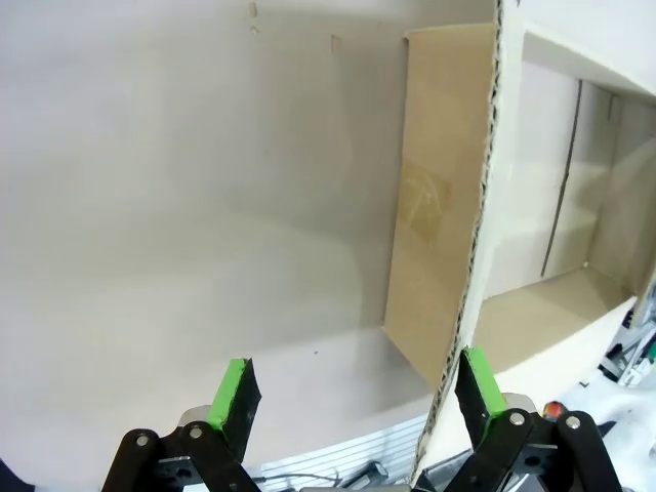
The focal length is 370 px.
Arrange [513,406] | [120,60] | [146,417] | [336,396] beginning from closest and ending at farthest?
1. [513,406]
2. [120,60]
3. [146,417]
4. [336,396]

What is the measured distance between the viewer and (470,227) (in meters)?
0.203

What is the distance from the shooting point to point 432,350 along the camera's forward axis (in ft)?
0.847

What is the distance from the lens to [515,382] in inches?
11.47

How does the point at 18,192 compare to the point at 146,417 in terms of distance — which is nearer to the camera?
the point at 18,192

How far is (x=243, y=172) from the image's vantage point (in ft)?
0.757

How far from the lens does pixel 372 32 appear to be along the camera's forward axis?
22.0 centimetres

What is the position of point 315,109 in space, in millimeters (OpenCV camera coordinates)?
(-8, -92, 230)

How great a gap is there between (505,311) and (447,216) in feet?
0.616

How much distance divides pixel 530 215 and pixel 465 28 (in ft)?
0.777

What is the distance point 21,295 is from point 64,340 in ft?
0.159

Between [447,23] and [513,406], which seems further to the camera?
[447,23]

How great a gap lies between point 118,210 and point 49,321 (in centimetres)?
10.5

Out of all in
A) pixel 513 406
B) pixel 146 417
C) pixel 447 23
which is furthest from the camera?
pixel 146 417

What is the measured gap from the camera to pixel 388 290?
319 mm

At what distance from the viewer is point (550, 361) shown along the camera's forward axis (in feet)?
1.017

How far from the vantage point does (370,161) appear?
26.1cm

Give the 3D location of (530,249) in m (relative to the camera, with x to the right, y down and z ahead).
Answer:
(0.224, -0.002, 0.372)

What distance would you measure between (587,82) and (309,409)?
455 mm

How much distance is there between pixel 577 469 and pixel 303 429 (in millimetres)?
340

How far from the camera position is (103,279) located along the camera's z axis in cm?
22.2

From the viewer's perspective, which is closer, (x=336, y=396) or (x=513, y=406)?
(x=513, y=406)

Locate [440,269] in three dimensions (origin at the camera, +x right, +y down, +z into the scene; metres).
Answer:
(0.074, 0.012, 0.239)
